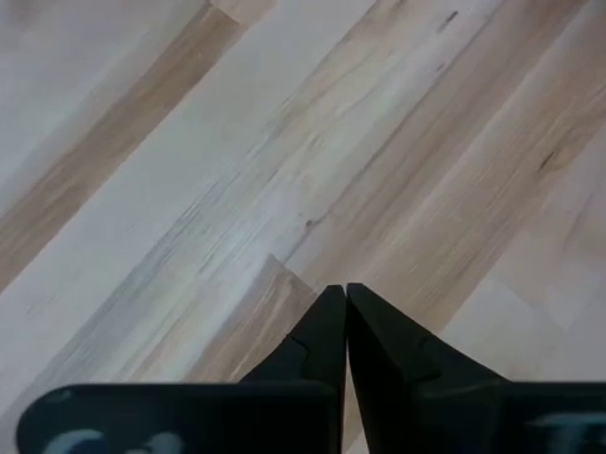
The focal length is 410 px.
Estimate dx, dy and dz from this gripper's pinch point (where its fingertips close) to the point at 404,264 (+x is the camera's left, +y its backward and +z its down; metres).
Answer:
(-0.038, -0.086, -0.003)

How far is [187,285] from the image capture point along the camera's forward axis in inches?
7.86

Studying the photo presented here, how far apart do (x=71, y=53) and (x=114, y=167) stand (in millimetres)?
75

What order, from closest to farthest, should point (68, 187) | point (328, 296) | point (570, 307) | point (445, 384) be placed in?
point (445, 384) < point (328, 296) < point (570, 307) < point (68, 187)

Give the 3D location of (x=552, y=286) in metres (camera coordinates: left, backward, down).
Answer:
(-0.117, -0.189, 0.028)

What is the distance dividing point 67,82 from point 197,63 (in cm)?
7.4

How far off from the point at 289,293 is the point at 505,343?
0.102 meters

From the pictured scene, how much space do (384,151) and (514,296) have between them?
9.3cm

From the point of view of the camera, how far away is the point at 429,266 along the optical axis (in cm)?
19.4

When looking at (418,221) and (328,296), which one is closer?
(328,296)

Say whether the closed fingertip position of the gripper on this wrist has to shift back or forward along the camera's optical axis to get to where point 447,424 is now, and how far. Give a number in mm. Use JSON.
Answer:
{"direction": "back", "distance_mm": 62}

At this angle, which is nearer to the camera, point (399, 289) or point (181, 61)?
point (399, 289)

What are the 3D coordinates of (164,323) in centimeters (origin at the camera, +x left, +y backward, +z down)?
(6.7, -19.6, 4.7)

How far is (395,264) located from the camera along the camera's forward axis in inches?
7.70

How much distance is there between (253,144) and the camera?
0.213m

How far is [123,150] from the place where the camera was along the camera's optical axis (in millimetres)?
216

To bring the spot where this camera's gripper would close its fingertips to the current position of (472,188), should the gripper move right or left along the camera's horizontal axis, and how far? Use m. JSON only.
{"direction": "right", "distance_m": 0.073}

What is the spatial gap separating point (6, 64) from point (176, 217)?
0.452 ft

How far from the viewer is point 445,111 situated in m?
0.210

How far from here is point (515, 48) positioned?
0.704 feet

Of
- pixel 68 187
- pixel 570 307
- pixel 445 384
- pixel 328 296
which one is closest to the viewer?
pixel 445 384

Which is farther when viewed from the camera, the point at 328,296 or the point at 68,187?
the point at 68,187

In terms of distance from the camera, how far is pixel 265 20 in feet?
0.745

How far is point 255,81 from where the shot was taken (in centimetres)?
22.0

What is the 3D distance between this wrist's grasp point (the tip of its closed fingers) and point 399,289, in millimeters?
91

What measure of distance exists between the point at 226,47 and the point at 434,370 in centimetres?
21.3

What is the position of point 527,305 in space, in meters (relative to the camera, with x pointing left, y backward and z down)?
(-0.104, -0.188, 0.037)
